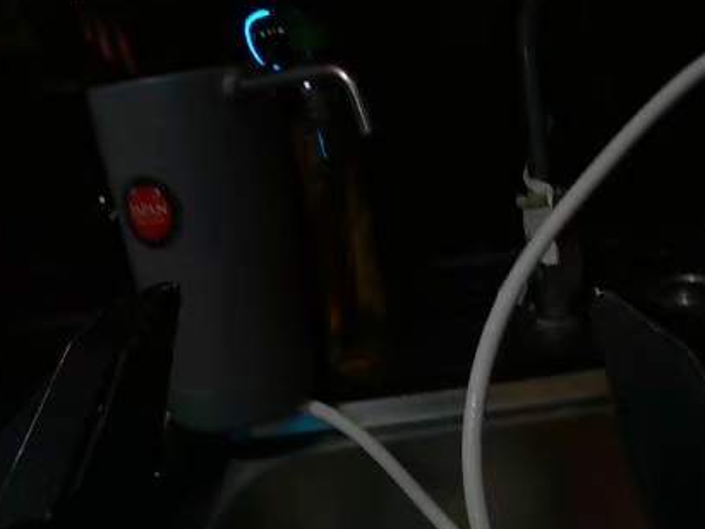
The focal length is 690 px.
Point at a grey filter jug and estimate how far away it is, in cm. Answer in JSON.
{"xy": [191, 141], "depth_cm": 42.8}
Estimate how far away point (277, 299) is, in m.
0.47
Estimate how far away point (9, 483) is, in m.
0.07
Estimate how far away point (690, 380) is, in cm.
8.1
